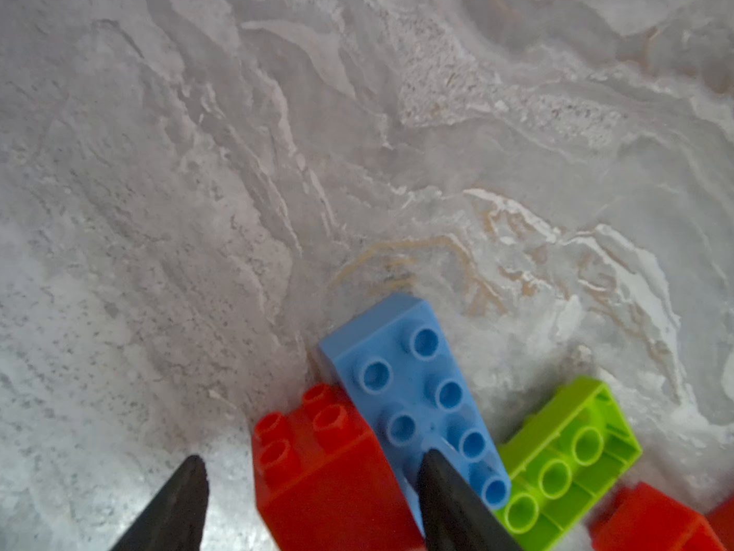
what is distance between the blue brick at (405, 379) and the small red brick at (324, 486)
Roughly 3.4 centimetres.
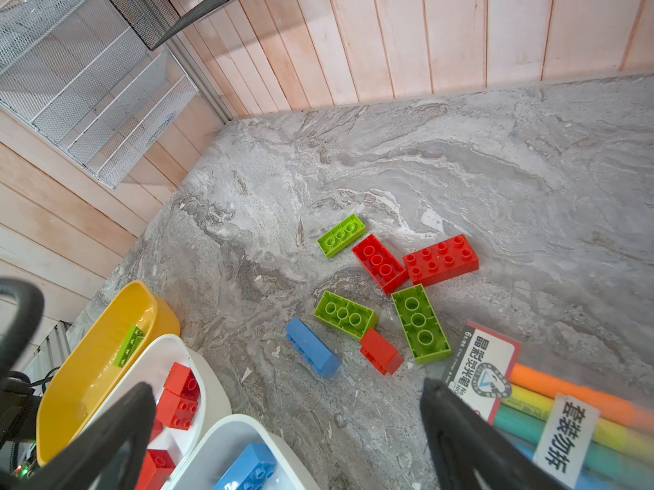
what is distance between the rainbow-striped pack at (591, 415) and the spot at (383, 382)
Roughly 13.9 centimetres.
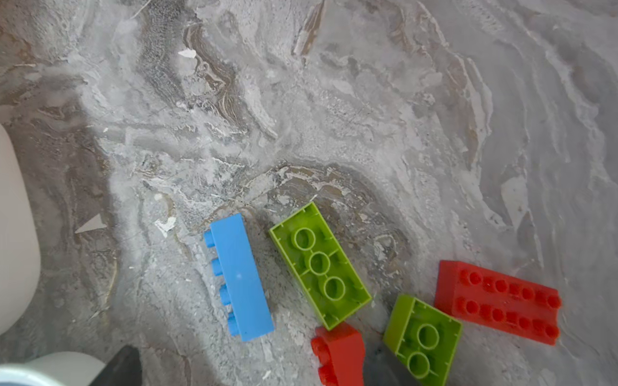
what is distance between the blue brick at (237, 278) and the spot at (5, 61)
Roughly 22.0 centimetres.
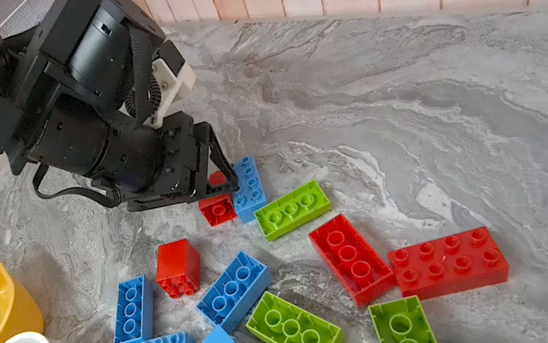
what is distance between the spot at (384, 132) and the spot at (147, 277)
Roughly 26.7 centimetres.
